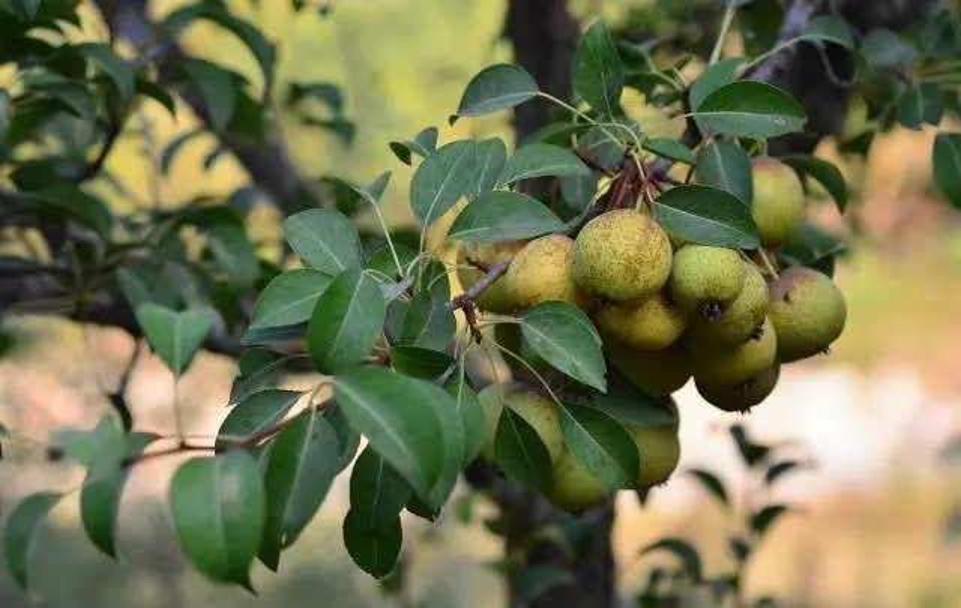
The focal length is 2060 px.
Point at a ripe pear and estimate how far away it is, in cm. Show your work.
Pixel: (622, 255)
Endpoints: (574, 260), (671, 252)
Size in pixels = sqrt((671 - 574)**2 + (260 - 252)**2) = 97 px
Actual size ~ 3.9 cm
Depth = focal length * actual size / size in pixels = 2060 * 3.9 / 97 = 82.8 cm
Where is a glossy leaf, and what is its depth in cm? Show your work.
Pixel: (503, 218)
Endpoints: (451, 225), (554, 215)
Size in pixels = sqrt((554 - 451)**2 + (225 - 215)**2) = 103 px
Actual size ~ 4.3 cm
Depth = focal length * actual size / size in pixels = 2060 * 4.3 / 103 = 86.0 cm
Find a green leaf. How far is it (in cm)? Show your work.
Pixel: (296, 481)
Endpoints: (268, 566), (319, 415)
Size in pixels = sqrt((319 - 268)**2 + (566 - 415)**2) = 159 px
Actual size ~ 5.9 cm
Depth = focal length * actual size / size in pixels = 2060 * 5.9 / 159 = 76.4 cm
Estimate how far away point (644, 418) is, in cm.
87.9
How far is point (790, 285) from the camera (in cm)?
91.6
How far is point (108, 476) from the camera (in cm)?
72.3
